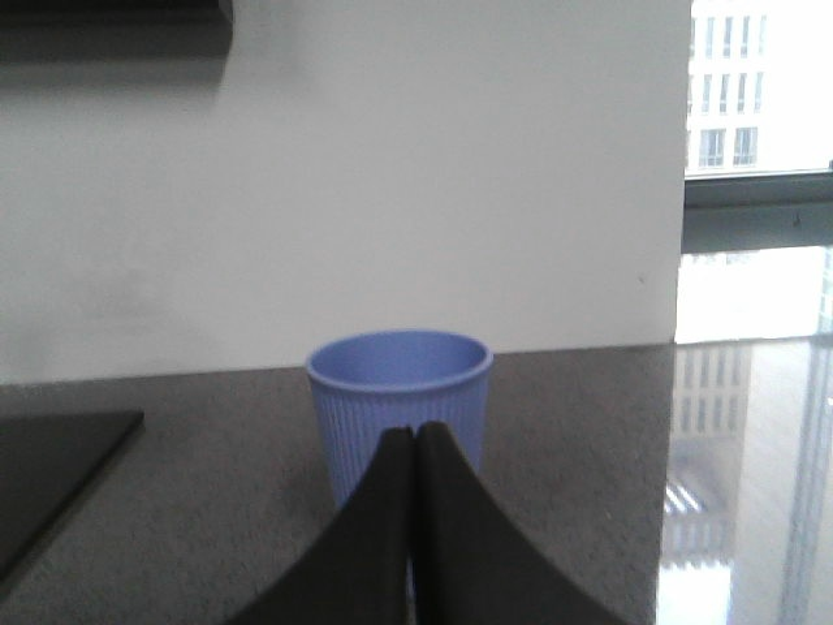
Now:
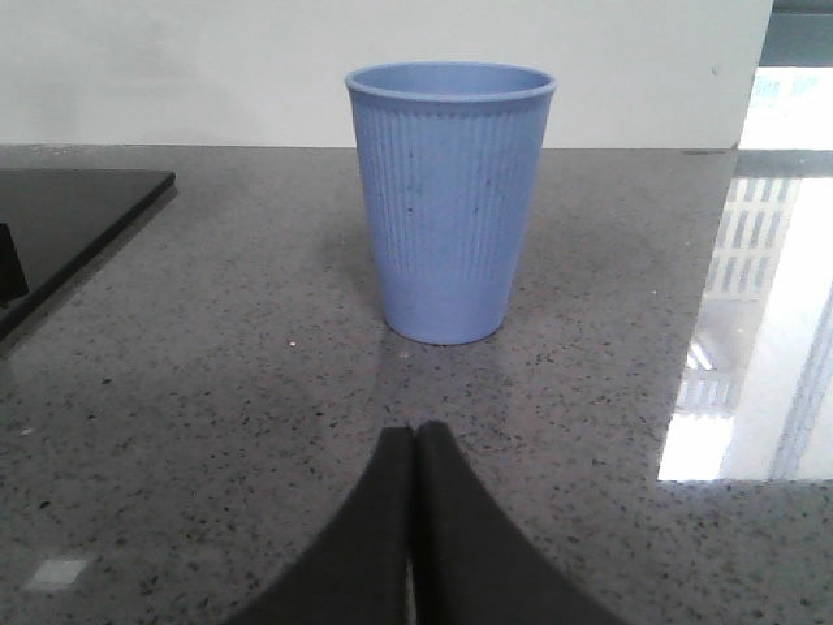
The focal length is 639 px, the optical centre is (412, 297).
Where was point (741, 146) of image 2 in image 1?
[677, 340]
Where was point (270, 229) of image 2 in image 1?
[236, 469]
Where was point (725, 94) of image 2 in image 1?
[653, 297]
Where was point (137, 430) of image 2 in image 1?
out of view
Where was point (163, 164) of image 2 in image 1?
[132, 401]
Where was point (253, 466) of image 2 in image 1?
out of view
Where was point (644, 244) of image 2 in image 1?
[596, 458]
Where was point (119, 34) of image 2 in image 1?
[97, 281]
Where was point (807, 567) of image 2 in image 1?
out of view
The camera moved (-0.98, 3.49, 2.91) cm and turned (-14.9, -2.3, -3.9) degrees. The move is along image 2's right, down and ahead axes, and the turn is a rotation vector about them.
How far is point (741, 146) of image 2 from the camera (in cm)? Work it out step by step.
In image 1: (677, 340)
Lens distortion: small
Corrected for the turn = (677, 340) rotated by (14.9, 2.3, 3.9) degrees = (713, 191)
Parallax in y = 191 - 146 = 45 px
Pixels from centre = 191 - 297 = -106 px
Depth = (focal length · move down - pixels from centre · move ahead) / parallax = (639 · 3.49 - (-106) · 2.91) / 45 = (2230.11 - (-308.46)) / 45 = 2538.57 / 45 = 56.4 cm
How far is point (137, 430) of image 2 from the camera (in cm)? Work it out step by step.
In image 1: out of view, so can't triangulate
Estimated depth ≈ 22.8 cm
